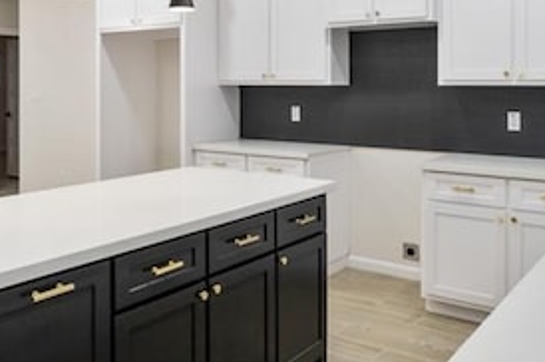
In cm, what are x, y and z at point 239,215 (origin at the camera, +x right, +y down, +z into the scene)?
(-13, 13, 239)

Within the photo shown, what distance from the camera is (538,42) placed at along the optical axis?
3603 millimetres

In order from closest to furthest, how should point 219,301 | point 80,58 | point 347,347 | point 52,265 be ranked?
point 52,265, point 219,301, point 347,347, point 80,58

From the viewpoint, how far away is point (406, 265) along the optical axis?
4.64 meters

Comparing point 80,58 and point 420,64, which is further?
point 80,58

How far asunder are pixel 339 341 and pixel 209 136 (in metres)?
2.13

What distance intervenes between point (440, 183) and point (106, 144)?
9.95ft

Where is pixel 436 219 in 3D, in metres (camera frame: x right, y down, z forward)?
(0.98, 0.22, 3.82)

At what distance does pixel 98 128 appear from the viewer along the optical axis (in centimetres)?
534

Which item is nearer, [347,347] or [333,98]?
[347,347]

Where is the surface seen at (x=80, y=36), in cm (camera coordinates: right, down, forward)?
(-210, -157, 635)

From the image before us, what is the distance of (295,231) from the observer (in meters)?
2.77

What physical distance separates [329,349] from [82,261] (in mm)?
1954

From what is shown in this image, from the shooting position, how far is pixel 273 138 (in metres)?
5.14

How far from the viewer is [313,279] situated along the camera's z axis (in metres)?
2.94

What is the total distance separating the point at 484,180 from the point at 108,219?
2.32 meters

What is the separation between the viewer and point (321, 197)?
293cm

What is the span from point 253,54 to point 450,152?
165cm

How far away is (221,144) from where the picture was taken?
4.92 m

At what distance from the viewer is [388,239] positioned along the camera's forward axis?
15.4 feet

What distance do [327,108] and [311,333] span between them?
2254 mm

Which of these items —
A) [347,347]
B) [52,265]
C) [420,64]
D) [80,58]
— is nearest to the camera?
[52,265]
